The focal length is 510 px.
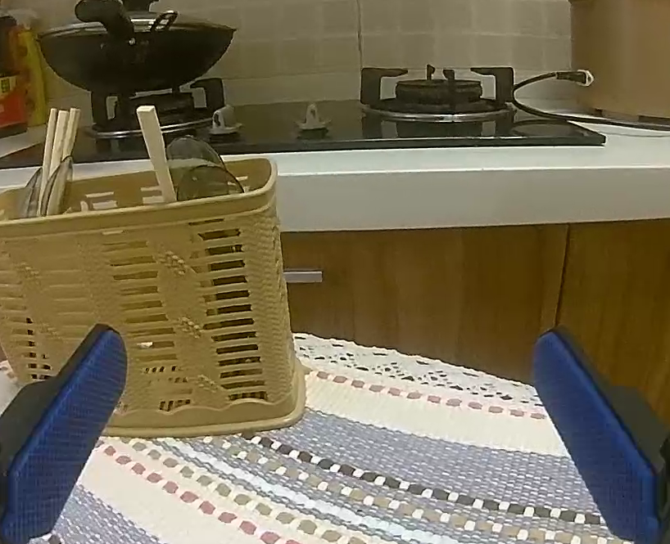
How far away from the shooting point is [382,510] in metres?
0.23

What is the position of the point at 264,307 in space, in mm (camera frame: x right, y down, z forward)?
(-36, 19, 254)

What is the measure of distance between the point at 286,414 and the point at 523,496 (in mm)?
141

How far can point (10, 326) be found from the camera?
0.25 meters

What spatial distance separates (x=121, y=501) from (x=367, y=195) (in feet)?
0.94

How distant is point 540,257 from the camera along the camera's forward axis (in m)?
0.44

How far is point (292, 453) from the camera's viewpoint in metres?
0.27

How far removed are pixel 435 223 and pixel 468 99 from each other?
0.30 metres

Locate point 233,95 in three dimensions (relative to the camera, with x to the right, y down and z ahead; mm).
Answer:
(-203, -348, 944)

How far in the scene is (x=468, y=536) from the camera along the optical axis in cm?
20.6

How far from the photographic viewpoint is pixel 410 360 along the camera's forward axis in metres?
0.33

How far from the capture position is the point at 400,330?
47.8 cm

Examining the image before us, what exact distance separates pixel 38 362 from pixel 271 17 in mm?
822

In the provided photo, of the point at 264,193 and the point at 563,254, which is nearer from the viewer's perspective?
the point at 264,193

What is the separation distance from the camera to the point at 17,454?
6.7 centimetres

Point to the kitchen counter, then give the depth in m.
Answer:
[500, 179], 0.390 m

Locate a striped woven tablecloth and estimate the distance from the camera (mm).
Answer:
(378, 523), 221 mm

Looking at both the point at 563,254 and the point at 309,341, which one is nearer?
the point at 309,341

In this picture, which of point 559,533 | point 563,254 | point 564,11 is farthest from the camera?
point 564,11
